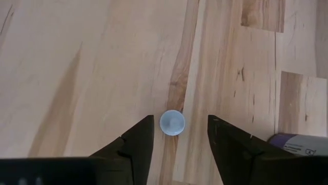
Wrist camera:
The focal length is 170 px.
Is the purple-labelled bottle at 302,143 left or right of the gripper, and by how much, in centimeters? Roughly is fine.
8 cm right

